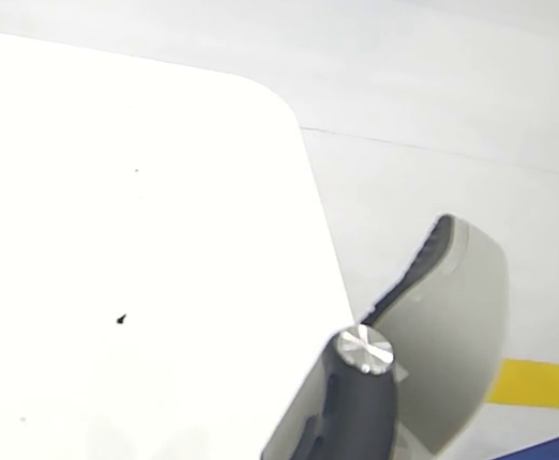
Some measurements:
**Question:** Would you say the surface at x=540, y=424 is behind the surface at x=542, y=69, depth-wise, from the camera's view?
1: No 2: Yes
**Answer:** 1

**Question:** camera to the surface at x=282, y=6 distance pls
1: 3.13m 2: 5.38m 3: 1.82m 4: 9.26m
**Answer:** 3

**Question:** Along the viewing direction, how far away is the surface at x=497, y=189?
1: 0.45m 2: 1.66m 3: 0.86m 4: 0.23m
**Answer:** 2

